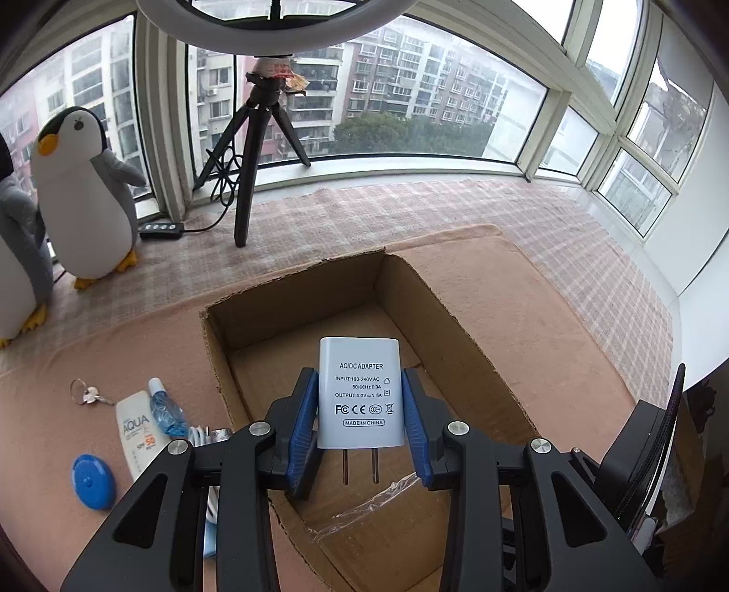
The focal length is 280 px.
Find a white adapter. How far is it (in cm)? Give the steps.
Position in the image: (360, 387)
Edge pixels: (319, 393), (401, 393)
Apparent span = 401 - 319 = 82 px
Physical span ≈ 3.2 cm
Depth = focal length × physical span / apparent span = 280 × 3.2 / 82 = 10.9 cm
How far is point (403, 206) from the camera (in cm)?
41.5
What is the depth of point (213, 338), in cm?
17.7
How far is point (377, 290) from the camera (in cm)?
26.6
